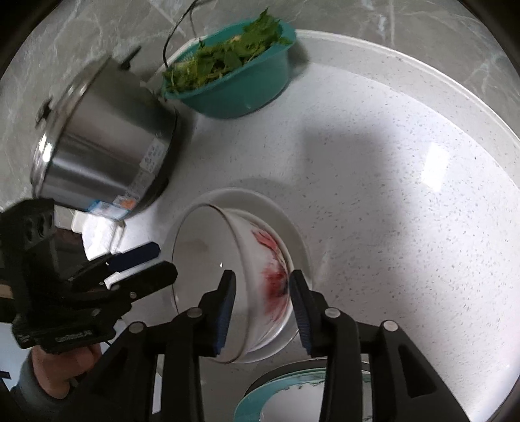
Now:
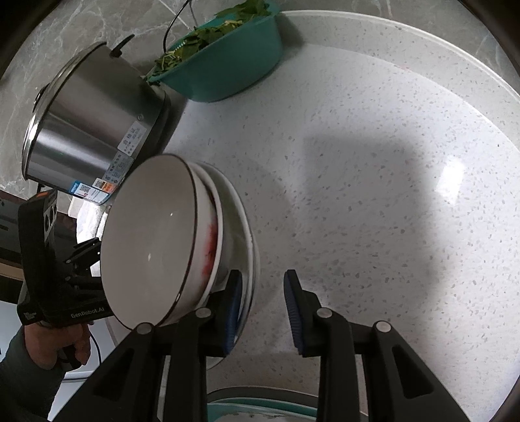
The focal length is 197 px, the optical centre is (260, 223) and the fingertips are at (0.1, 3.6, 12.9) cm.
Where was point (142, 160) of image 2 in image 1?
[163, 176]
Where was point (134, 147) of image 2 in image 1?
[154, 164]
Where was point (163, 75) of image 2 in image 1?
[183, 95]
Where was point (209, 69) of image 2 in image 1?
[231, 91]
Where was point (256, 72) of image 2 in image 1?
[269, 94]
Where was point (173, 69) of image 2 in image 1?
[193, 91]
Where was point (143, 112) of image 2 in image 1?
[160, 129]
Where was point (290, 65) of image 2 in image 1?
[298, 85]
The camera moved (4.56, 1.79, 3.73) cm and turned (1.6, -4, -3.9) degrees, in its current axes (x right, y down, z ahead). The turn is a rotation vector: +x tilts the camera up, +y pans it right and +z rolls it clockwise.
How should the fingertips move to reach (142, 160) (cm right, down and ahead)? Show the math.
Same point in image 1: (163, 176)
Lens distortion: too large to triangulate
Depth by eye ≈ 23.5 cm
Right of the camera ≈ -16.9 cm
Down from the camera ≈ -8.9 cm
Offset = (right, down, depth) − fingertips = (-16.9, -8.9, 23.5) − (0.1, 3.6, 12.9) = (-17.0, -12.5, 10.6) cm
Between the fingers? no
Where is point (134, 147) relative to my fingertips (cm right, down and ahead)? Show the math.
Same point in image 1: (154, 164)
Lens distortion: too large to triangulate
Depth by eye ≈ 21.2 cm
Right of the camera ≈ -17.1 cm
Down from the camera ≈ -10.2 cm
Offset = (right, down, depth) − fingertips = (-17.1, -10.2, 21.2) − (0.1, 3.6, 12.9) = (-17.2, -13.8, 8.3) cm
Between the fingers? no
